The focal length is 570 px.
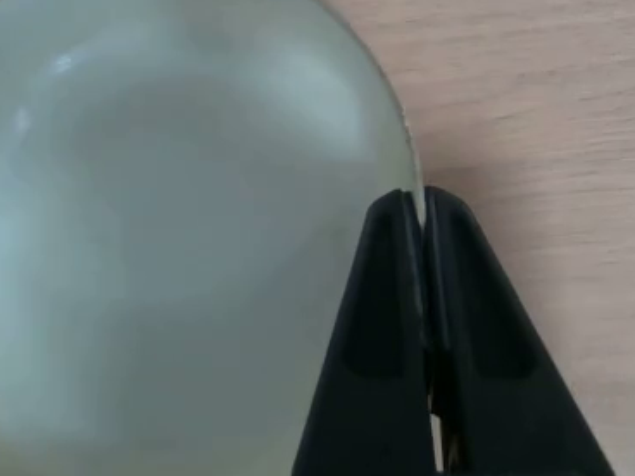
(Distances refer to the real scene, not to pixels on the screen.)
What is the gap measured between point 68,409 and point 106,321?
28 millimetres

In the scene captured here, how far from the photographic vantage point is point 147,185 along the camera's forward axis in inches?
6.92

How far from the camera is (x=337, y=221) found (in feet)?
0.518

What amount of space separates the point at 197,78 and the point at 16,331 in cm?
9.5

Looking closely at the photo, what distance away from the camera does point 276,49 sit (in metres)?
0.156

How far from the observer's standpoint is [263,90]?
162mm

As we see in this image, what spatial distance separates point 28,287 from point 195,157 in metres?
0.066

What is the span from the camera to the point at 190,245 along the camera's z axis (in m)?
0.172

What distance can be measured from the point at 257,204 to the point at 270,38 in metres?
0.047

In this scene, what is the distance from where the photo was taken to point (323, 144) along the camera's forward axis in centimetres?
15.7

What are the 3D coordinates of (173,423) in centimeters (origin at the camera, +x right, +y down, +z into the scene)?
(-4.1, 5.4, 17.0)

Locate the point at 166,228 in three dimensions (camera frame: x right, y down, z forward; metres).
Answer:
(-0.045, -0.003, 0.174)

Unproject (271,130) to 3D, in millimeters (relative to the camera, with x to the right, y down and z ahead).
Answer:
(-13, -31, 164)

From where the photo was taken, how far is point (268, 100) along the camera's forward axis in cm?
16.2

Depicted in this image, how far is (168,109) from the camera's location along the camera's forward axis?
17.2cm

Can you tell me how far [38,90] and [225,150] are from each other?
0.061 meters

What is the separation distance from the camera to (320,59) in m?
0.151

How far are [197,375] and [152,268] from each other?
35mm
